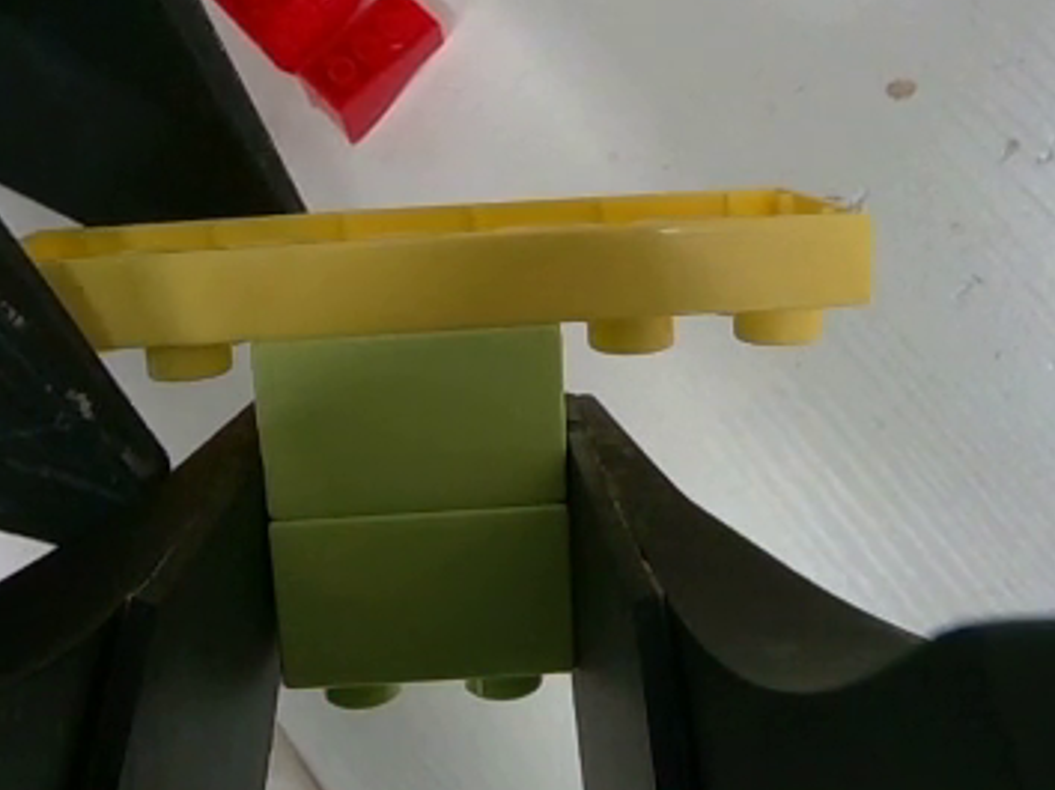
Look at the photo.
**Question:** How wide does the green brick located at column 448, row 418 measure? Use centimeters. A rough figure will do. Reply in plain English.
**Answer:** The physical width of the green brick located at column 448, row 418 comes out to 2 centimeters.

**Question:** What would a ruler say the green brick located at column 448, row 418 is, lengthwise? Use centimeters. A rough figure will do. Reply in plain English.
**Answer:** Judging from the image, the green brick located at column 448, row 418 is about 3 centimeters long.

